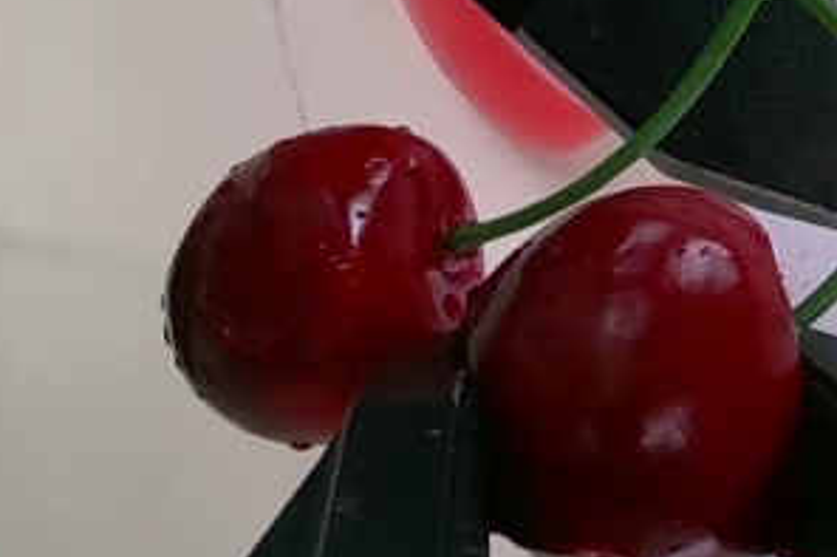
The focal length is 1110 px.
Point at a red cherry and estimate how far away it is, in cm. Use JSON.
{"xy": [318, 272], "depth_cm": 9.7}
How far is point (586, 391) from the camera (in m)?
0.079
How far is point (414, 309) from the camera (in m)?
0.100
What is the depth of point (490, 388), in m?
0.084
